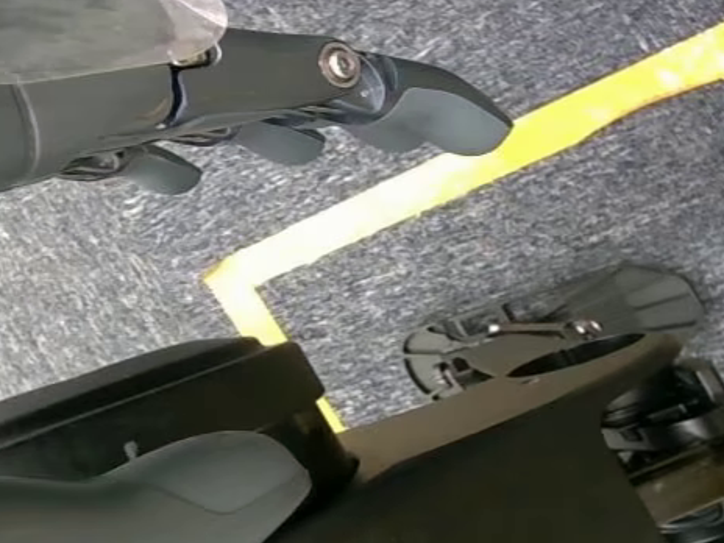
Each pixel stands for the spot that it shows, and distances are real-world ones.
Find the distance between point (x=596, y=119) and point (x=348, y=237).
24.1 cm
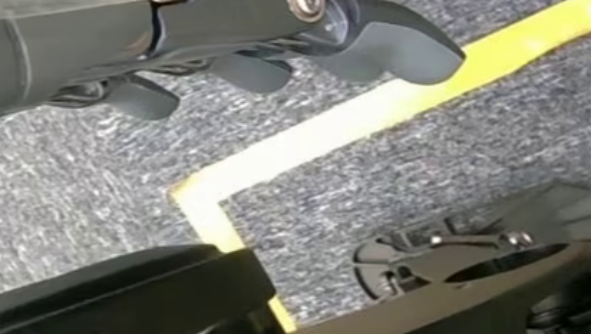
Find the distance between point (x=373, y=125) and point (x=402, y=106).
3.4 cm
